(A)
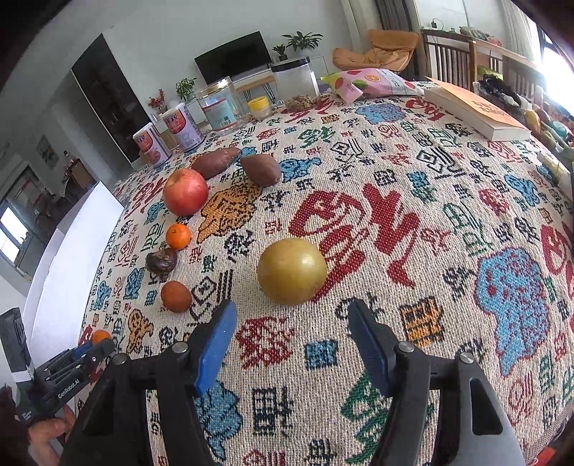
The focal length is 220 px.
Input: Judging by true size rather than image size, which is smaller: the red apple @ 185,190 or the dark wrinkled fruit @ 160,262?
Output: dark wrinkled fruit
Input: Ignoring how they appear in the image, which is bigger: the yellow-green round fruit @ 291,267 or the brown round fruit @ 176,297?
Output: yellow-green round fruit
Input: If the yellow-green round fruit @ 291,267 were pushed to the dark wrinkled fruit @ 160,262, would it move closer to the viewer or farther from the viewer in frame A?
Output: farther
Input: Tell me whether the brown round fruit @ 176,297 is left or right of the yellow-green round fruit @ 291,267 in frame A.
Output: left
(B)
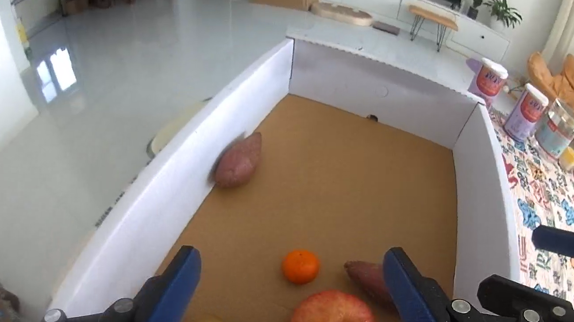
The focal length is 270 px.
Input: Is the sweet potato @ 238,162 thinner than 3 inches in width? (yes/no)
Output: Yes.
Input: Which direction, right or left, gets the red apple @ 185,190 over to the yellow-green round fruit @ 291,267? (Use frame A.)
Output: right
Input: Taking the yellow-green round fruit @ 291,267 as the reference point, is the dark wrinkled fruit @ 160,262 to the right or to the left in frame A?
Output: left
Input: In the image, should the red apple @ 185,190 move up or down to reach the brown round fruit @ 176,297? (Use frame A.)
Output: down
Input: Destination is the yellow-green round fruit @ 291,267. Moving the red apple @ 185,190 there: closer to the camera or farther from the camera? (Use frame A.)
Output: closer
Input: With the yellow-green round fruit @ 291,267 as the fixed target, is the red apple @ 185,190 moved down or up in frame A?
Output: down
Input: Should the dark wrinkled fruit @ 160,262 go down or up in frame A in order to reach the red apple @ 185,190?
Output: up
